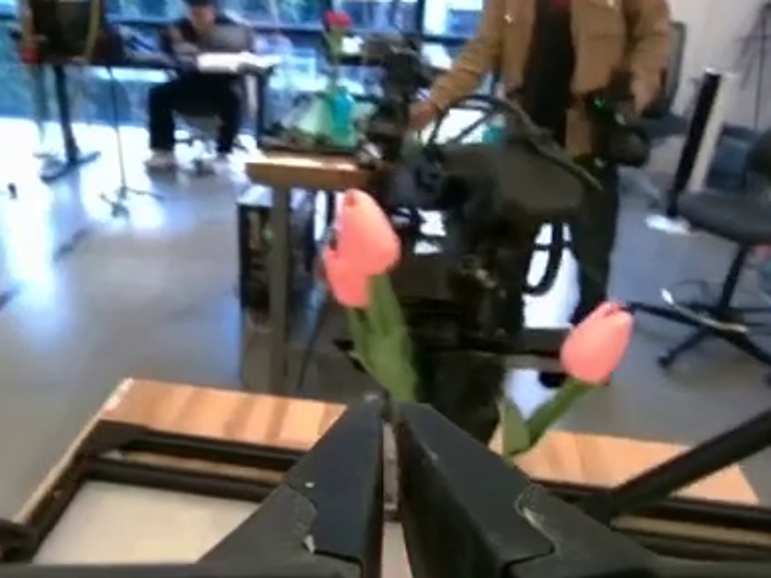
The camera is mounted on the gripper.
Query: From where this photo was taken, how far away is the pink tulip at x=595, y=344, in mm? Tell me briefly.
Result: The z-distance from the camera to the pink tulip at x=595, y=344 is 397 millimetres.
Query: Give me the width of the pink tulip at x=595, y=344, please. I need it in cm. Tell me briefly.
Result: The pink tulip at x=595, y=344 is roughly 3.2 centimetres across.
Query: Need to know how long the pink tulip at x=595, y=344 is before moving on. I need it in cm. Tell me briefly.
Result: End to end, the pink tulip at x=595, y=344 spans about 5.2 centimetres.
